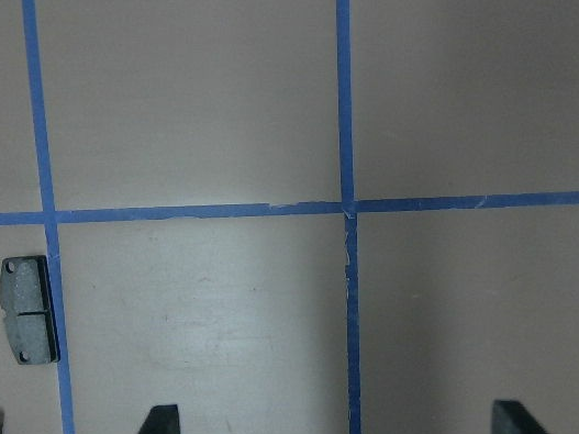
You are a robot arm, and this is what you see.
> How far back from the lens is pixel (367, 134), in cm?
39.9 centimetres
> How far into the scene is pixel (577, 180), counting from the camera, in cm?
39.7 centimetres
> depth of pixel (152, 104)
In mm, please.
401 millimetres
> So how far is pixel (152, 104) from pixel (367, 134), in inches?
6.7 inches
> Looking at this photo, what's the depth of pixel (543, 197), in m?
0.399 metres
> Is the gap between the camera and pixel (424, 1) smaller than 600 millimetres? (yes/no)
yes
